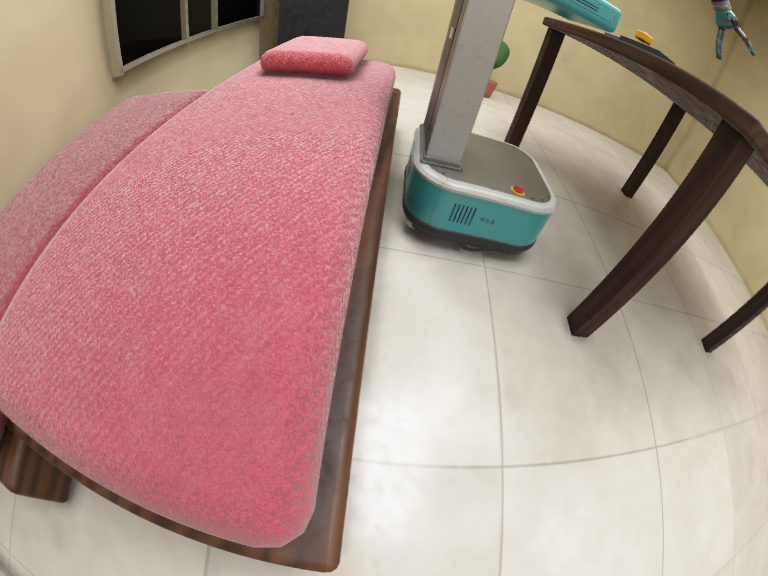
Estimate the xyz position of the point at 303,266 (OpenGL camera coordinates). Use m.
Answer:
(-0.105, 0.028, -0.403)

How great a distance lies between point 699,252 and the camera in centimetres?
153.2

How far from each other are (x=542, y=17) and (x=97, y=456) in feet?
11.30

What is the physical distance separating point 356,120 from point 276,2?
2603 millimetres

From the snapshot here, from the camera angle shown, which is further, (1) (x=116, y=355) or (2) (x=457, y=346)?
(2) (x=457, y=346)

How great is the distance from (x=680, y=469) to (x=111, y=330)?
4.832 ft

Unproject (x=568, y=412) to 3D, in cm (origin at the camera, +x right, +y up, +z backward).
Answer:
(49.3, -33.3, -70.7)

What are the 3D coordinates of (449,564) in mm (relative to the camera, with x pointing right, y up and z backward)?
(133, -560, -463)

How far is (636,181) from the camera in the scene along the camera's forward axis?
1.55 metres

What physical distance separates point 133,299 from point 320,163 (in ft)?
1.30

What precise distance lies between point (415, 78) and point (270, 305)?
2.57m

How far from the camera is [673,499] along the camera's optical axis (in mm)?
538

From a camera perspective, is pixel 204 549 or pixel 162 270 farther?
pixel 204 549

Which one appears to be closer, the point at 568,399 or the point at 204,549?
the point at 204,549

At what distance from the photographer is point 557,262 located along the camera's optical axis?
1061 millimetres

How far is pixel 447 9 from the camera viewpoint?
1.93 meters

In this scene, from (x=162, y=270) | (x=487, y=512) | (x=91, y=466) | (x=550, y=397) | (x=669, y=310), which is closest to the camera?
(x=91, y=466)

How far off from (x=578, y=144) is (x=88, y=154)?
292.1 centimetres

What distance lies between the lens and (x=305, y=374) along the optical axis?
32.7cm

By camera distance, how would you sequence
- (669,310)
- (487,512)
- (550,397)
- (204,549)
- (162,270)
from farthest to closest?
(669,310) → (550,397) → (487,512) → (204,549) → (162,270)

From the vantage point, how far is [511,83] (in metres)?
2.39

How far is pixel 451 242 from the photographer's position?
1.02 metres

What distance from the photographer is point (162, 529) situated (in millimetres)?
399
